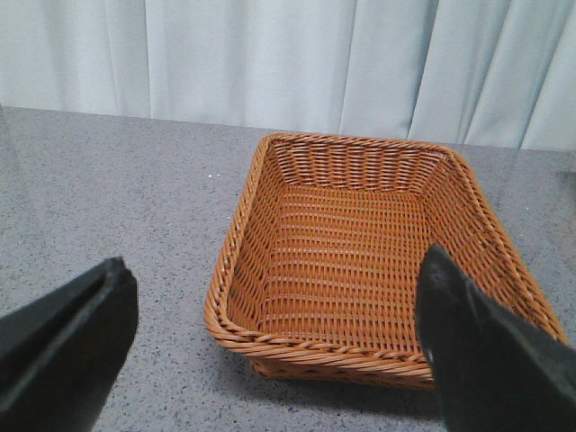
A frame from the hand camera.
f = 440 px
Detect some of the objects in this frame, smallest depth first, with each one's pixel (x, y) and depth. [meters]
- brown wicker basket: [325, 245], 0.454 m
- white curtain: [495, 72], 0.668 m

